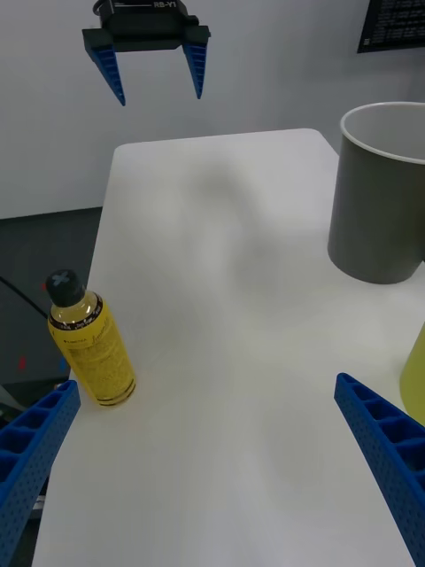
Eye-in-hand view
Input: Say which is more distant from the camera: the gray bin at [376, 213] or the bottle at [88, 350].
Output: The gray bin.
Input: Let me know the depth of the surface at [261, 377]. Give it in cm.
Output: 47.4 centimeters.
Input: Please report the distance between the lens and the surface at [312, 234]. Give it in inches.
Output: 26.9 inches.
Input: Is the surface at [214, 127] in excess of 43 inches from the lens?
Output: Yes.
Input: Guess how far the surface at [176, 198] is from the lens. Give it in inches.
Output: 31.2 inches.
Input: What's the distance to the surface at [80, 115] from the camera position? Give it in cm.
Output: 168.2 centimeters.
